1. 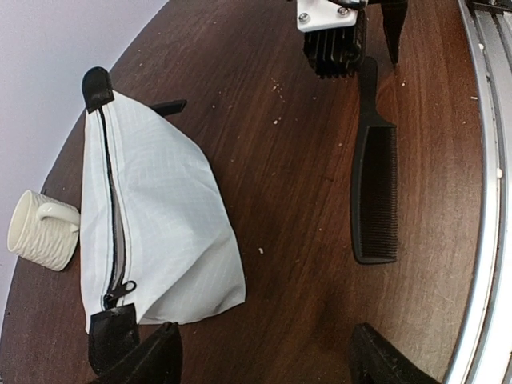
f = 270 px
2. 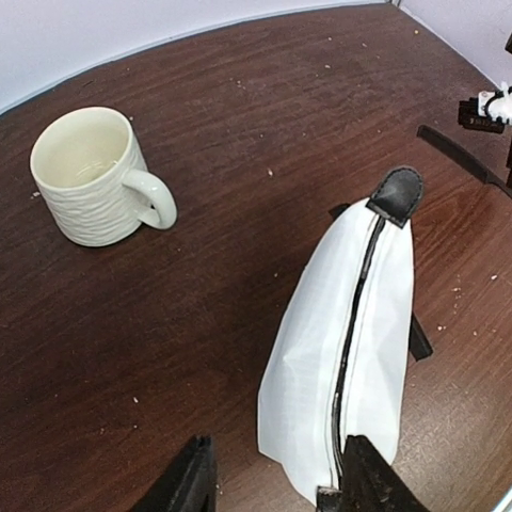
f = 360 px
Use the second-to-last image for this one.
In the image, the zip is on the left.
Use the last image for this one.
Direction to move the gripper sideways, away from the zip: left.
